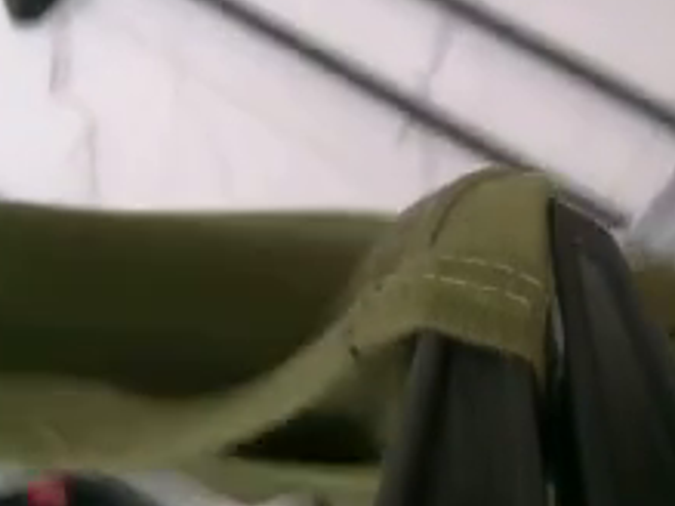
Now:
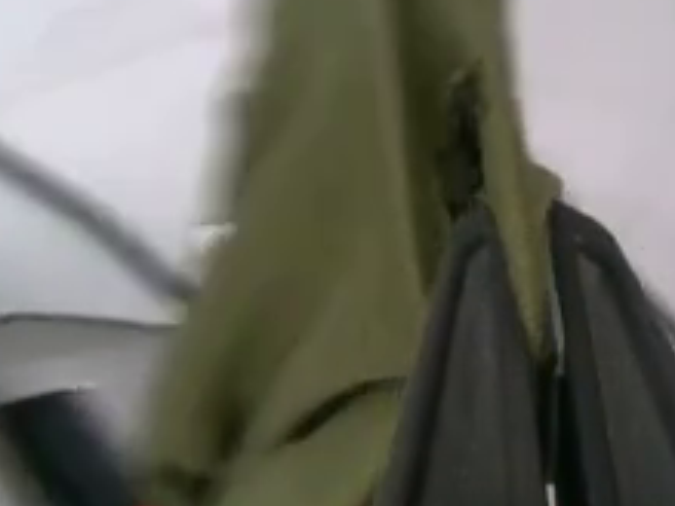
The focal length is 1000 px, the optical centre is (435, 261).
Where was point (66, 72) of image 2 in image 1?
out of view
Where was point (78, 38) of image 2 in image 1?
out of view
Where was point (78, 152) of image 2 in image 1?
out of view
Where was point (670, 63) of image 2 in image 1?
out of view
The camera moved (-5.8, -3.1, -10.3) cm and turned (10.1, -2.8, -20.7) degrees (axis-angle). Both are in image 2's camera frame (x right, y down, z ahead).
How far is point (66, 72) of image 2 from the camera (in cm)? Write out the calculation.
In image 1: out of view, so can't triangulate
Depth ≈ 125.6 cm
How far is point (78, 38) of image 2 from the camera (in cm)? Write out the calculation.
In image 1: out of view, so can't triangulate
Depth ≈ 128.9 cm
